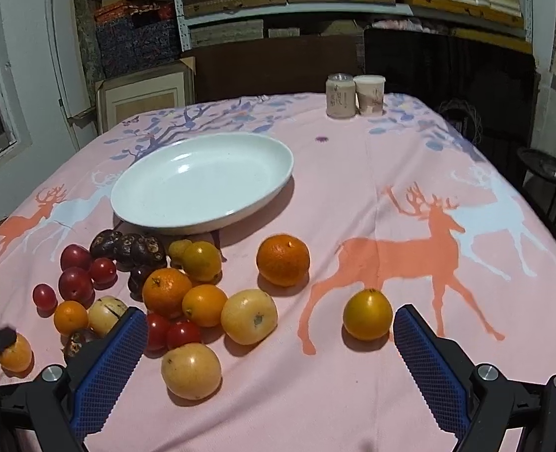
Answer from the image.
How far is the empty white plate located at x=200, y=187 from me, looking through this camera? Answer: Approx. 42.3 centimetres.
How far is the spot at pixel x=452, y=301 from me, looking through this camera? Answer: Approx. 23.3 centimetres.
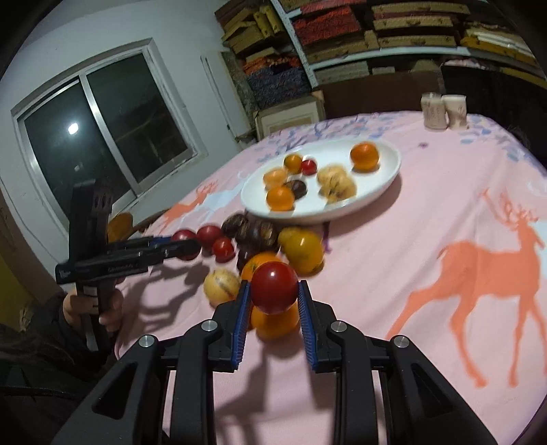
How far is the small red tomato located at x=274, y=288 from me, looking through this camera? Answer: Approx. 10.9 centimetres.
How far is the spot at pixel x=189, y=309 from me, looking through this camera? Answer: Approx. 22.0 centimetres.
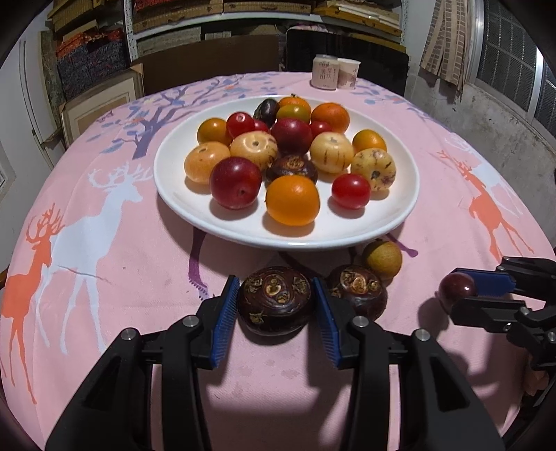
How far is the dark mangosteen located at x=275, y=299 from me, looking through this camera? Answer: Approx. 10.1 centimetres.
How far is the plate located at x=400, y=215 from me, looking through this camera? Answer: Approx. 12.8 centimetres.
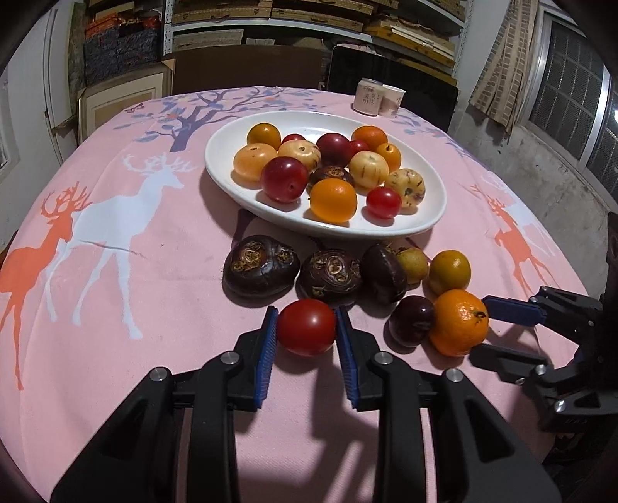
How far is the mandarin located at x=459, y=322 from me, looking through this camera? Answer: Approx. 11.7 centimetres.
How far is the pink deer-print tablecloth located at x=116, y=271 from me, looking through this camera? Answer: Approx. 13.5 centimetres.
